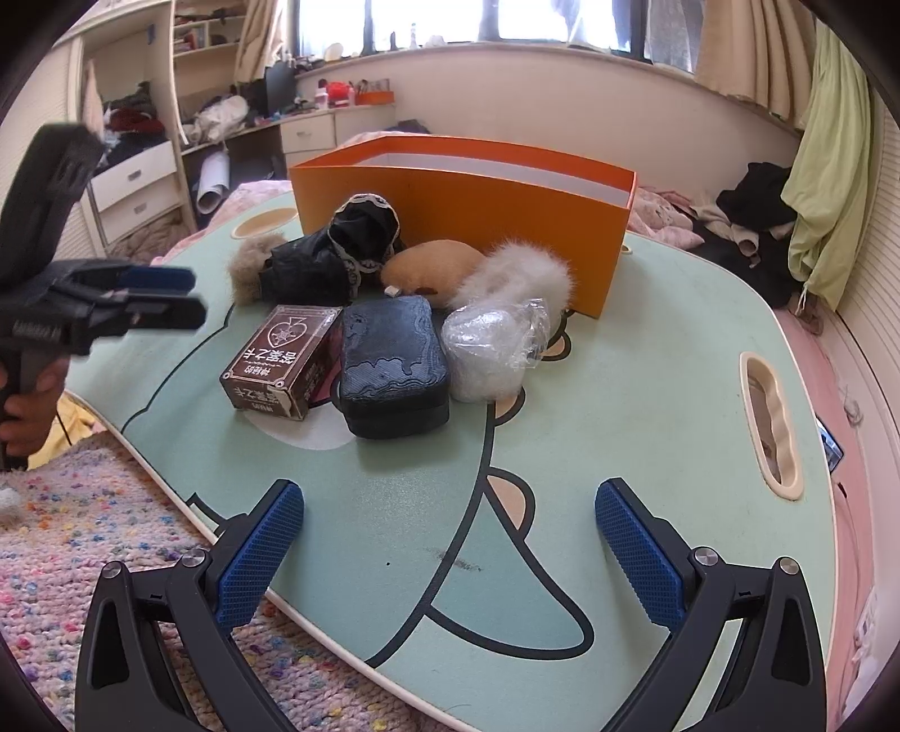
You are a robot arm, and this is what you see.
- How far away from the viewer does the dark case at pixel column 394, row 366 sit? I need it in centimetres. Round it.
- 12 centimetres
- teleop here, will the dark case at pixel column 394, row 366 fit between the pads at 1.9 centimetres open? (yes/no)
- No
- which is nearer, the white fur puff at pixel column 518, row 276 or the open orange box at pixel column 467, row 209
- The white fur puff
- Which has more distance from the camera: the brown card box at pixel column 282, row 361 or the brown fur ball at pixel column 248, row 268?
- The brown fur ball
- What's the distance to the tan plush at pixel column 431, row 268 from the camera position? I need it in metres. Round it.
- 0.16 metres
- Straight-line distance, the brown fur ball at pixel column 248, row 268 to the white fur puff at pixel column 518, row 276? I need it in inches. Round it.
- 6 inches
